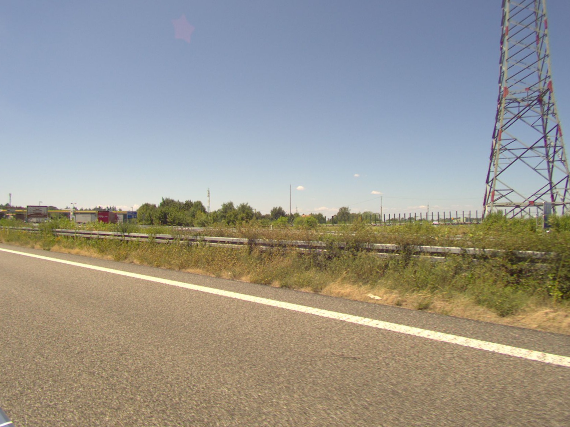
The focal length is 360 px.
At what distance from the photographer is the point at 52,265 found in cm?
1078

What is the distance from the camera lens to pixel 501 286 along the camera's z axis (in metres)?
5.87

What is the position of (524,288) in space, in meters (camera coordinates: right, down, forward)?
(3.62, 1.11, 5.76)

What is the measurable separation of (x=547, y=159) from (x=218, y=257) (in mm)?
52259

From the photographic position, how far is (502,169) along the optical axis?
2223 inches

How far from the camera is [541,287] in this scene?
602 cm

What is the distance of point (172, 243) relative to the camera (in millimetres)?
12245

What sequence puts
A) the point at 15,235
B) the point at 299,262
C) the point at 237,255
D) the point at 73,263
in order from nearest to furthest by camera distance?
the point at 299,262
the point at 237,255
the point at 73,263
the point at 15,235

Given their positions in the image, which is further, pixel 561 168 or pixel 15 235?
pixel 561 168

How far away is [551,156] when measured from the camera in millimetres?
47970

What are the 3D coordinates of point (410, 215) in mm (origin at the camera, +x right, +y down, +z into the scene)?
(15128, 225, 45153)

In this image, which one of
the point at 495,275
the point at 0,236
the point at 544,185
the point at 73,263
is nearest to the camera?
the point at 495,275

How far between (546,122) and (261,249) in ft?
191

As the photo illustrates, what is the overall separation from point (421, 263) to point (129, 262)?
8661 mm

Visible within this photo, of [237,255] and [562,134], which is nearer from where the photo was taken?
[237,255]

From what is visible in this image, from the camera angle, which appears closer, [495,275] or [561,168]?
[495,275]

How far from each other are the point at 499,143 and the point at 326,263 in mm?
51291

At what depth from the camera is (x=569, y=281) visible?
595cm

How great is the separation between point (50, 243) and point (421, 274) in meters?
16.7

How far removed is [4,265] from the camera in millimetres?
10735

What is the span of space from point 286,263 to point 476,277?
448 cm

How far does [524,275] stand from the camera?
5.86 meters

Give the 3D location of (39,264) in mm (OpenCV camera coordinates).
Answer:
(-7802, 1570, 11126)
